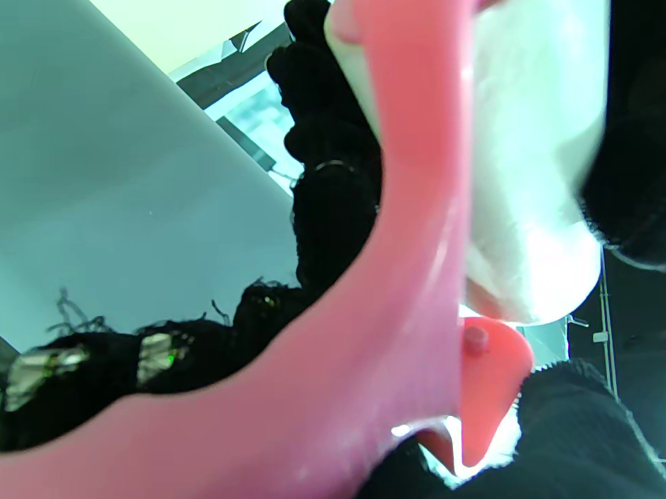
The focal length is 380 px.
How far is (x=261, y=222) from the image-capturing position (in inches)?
8.72

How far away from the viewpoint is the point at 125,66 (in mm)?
193

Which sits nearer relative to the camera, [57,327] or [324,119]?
[324,119]

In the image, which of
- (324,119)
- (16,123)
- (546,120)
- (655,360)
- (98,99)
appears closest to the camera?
(546,120)

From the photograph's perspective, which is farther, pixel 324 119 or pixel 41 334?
pixel 41 334

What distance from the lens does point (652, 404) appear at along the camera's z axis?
2251mm

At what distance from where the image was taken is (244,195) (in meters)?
0.220

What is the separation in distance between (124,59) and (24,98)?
0.054m

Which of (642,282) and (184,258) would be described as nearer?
(184,258)

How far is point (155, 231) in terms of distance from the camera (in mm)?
190

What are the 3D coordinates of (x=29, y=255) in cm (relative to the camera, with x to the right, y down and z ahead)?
(-13.9, 0.3, 15.9)

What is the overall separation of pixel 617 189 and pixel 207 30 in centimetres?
56.1

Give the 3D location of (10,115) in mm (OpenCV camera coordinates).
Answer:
(-148, -62, 160)

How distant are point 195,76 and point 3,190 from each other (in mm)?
595

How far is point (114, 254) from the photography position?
0.585 ft

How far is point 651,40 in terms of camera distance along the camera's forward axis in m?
0.103

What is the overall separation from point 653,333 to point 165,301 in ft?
9.993

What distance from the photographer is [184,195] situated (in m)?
0.201

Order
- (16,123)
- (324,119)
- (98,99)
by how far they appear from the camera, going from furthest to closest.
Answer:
(98,99), (16,123), (324,119)

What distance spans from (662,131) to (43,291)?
218 mm

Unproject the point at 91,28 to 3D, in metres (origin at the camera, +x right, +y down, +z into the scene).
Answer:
(-0.125, -0.115, 0.185)

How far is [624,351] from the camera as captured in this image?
8.068ft

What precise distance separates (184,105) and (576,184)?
0.648 ft
